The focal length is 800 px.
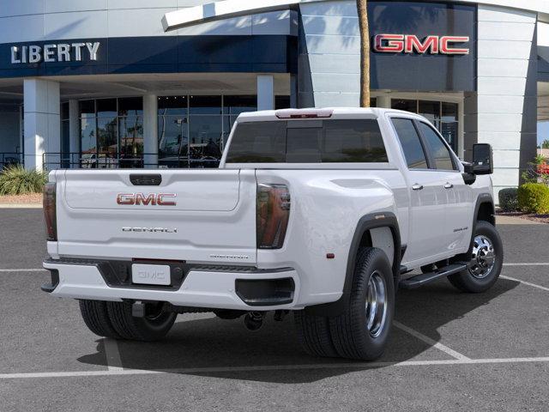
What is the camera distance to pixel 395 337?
7.04 metres

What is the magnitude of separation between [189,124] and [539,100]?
1846 centimetres

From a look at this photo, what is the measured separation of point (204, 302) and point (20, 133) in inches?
1580

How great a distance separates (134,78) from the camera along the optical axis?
29.3m

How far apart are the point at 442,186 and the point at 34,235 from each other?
34.8 feet

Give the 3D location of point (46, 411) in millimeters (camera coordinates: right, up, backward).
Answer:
(-1407, -1270, -4961)

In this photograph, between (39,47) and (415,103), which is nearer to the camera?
(39,47)

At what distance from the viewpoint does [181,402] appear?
5.12 meters

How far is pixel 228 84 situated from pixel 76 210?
85.0ft

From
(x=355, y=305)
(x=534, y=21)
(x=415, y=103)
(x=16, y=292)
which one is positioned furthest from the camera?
(x=415, y=103)

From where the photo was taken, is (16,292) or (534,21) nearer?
(16,292)

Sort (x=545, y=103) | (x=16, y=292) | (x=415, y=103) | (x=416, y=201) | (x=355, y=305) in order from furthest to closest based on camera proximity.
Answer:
1. (x=545, y=103)
2. (x=415, y=103)
3. (x=16, y=292)
4. (x=416, y=201)
5. (x=355, y=305)

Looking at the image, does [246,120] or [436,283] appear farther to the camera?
[436,283]

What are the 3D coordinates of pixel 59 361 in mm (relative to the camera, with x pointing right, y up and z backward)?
(-1666, -1207, -6223)

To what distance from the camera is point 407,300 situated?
9.06 m

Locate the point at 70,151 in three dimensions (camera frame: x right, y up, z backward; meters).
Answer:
(-9.45, 2.53, -37.22)

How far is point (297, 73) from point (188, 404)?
881 inches

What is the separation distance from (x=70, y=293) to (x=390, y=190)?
264cm

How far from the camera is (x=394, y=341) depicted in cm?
689

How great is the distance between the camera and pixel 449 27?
2597 cm

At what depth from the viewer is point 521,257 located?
13.1 meters

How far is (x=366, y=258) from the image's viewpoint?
19.6ft

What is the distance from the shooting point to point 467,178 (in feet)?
27.7
